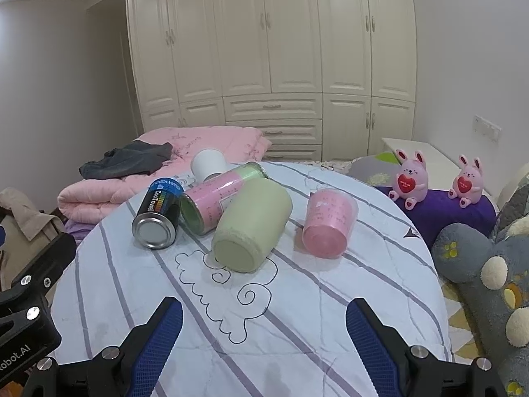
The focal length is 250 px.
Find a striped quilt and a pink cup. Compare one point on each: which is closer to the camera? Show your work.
Striped quilt: pixel (264, 392), depth ≈ 17.6 cm
Pink cup: pixel (330, 219), depth ≈ 27.7 cm
Depths: 17.6 < 27.7
Closer to the camera: striped quilt
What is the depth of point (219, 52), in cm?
159.0
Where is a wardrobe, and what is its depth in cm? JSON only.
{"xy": [296, 46], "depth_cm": 150.4}
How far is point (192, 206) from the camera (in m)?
0.33
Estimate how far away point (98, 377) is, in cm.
5.8
